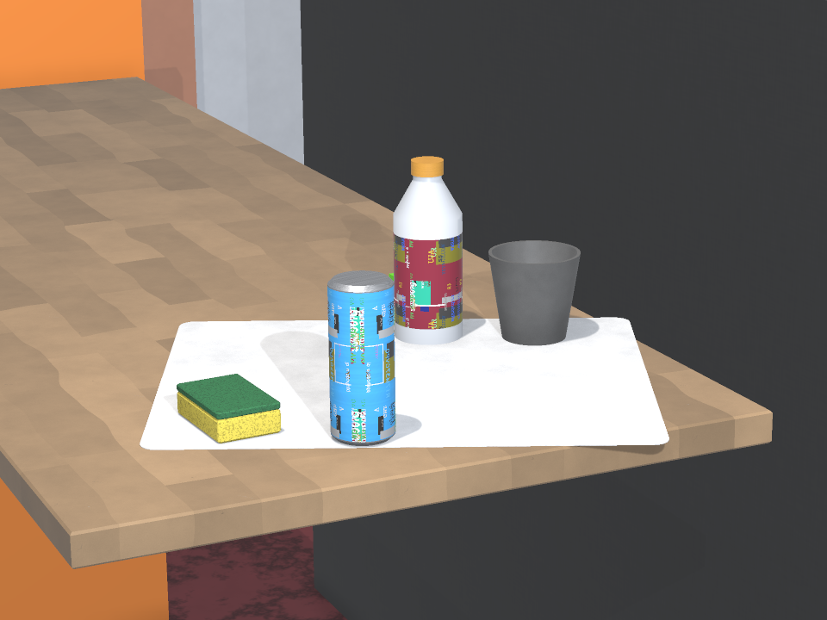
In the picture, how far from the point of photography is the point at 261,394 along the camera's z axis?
179.5cm

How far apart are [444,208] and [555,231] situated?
2.524 ft

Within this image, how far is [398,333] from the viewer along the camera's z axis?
202.3 cm

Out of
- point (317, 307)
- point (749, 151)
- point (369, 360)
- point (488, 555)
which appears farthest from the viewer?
point (488, 555)

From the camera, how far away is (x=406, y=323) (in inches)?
79.16

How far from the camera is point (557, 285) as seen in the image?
1983mm

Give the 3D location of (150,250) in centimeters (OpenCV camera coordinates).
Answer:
(-28.3, -6.4, 234.3)

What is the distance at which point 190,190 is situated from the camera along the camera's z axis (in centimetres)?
260.3

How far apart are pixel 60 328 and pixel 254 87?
2.70m

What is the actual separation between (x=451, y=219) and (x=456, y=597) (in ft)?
4.21

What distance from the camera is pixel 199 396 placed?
179.2 centimetres

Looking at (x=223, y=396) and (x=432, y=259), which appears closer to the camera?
(x=223, y=396)

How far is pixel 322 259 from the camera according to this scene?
7.544 feet

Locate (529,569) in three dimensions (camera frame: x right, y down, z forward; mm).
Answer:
(156, 349, 2931)

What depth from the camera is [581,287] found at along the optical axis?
2.69 m

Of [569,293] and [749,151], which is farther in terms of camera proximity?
[749,151]

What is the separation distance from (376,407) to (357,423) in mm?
20
